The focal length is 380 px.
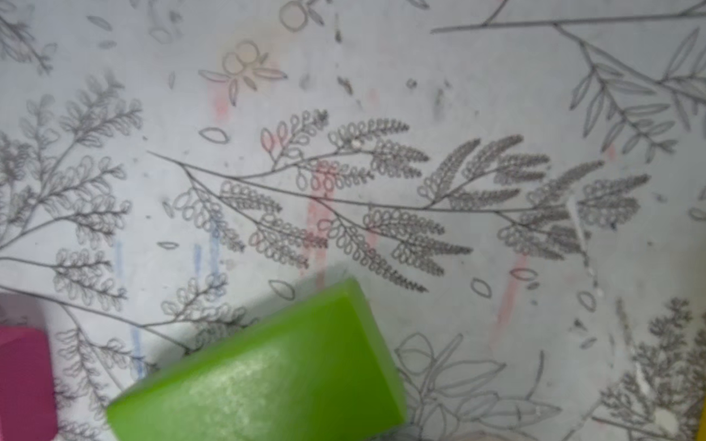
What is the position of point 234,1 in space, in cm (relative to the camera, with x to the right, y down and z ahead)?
(-2.6, -4.6, 9.1)

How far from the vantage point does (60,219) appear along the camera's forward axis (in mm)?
98

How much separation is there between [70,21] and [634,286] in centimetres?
14.4

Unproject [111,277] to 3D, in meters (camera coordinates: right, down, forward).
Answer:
(-0.060, 0.014, 0.098)

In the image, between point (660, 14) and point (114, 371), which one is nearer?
point (660, 14)

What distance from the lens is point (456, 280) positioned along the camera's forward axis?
89mm

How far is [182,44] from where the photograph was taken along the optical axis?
93 millimetres

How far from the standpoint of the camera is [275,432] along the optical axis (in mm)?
81

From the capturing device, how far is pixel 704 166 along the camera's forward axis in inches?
3.19

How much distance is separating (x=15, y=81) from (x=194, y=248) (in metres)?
0.06

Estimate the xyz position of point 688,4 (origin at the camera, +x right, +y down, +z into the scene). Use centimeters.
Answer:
(7.1, -4.2, 7.9)

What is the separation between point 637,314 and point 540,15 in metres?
0.07

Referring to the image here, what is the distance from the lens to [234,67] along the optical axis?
0.301 ft

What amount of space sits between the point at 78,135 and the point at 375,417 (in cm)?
9.3

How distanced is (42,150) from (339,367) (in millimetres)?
87

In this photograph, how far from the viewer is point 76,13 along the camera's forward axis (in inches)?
3.74

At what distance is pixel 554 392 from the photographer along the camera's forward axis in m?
0.09

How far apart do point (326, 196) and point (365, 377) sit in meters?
0.04

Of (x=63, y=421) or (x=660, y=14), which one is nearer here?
(x=660, y=14)

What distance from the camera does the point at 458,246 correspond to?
8.8cm
